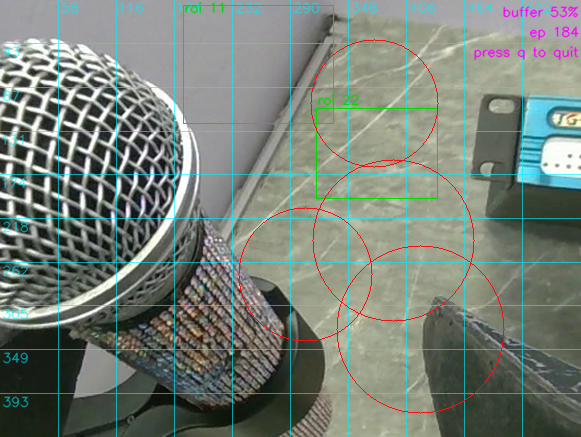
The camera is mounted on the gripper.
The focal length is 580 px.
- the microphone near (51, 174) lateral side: left
